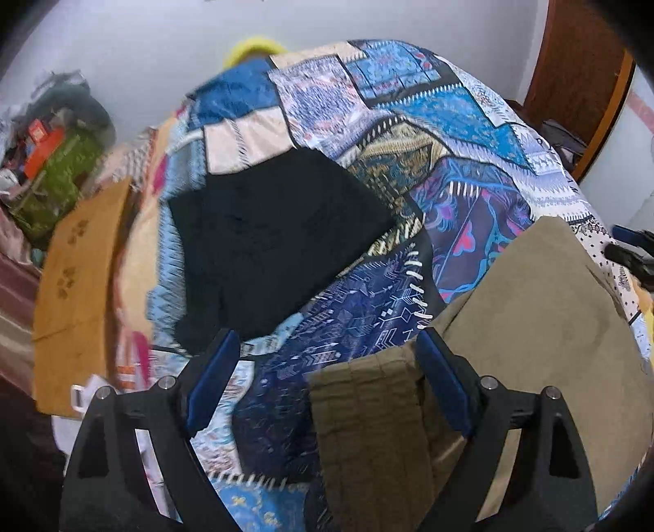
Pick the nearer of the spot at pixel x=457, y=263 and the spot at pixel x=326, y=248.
the spot at pixel x=457, y=263
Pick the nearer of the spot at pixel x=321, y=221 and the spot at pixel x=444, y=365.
the spot at pixel x=444, y=365
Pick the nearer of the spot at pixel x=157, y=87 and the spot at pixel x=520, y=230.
the spot at pixel x=520, y=230
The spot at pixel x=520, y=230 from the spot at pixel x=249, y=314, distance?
30.8 centimetres
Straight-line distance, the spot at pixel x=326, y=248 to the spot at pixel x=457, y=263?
13.3 centimetres
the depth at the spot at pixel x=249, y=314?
24.5 centimetres
